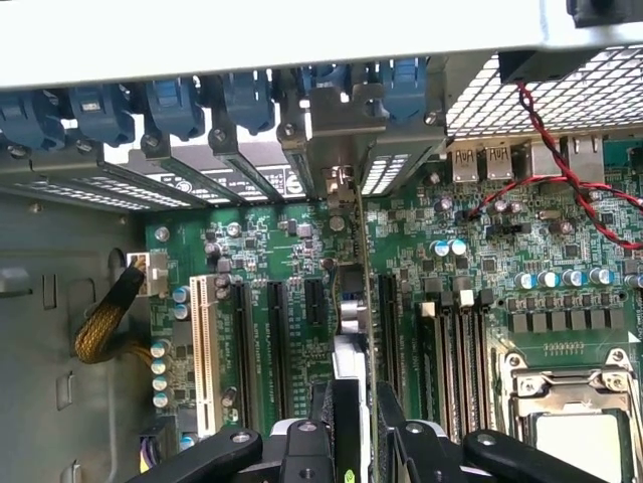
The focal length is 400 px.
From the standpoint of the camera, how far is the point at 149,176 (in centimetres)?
14.6

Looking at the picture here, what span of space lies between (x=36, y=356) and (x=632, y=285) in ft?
0.948

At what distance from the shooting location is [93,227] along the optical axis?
7.58 inches

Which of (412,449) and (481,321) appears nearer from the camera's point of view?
(412,449)

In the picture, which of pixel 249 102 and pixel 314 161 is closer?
pixel 249 102

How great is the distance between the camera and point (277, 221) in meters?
0.225

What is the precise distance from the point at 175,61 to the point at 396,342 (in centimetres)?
18.1

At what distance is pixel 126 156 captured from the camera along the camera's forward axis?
125 millimetres

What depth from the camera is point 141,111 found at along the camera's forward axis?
11.3 centimetres

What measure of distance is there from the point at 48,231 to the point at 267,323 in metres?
0.114

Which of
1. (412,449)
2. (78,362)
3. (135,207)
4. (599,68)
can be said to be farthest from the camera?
(135,207)

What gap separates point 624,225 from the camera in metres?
0.217

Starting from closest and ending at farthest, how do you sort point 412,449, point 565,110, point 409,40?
1. point 409,40
2. point 412,449
3. point 565,110

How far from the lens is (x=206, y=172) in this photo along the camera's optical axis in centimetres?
14.5

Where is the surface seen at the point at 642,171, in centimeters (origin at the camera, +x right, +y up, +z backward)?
(17.9, 4.1, -21.7)

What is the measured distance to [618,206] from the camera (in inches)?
8.57

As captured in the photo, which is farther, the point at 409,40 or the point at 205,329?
the point at 205,329

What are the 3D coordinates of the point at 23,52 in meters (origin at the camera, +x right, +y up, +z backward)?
(-0.056, 0.036, -0.074)

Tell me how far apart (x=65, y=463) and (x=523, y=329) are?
0.228 metres

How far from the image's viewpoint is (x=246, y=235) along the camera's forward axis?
22.6 centimetres

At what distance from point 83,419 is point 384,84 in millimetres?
188

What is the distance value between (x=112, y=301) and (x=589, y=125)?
22.4cm

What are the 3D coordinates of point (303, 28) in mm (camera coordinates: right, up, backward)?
(-3, 40, -72)
